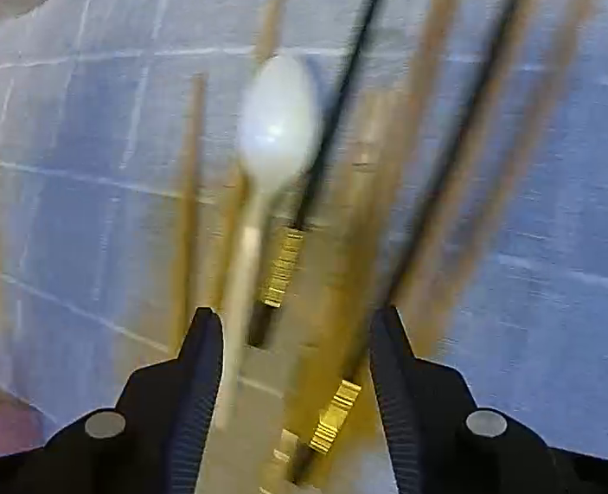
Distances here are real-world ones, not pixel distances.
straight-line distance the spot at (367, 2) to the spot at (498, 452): 19.0 cm
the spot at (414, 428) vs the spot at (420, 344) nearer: the spot at (414, 428)
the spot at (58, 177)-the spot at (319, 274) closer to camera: the spot at (319, 274)
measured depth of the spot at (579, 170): 16.9 cm
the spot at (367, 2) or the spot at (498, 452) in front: the spot at (498, 452)
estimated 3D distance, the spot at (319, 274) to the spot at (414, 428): 13.1 cm
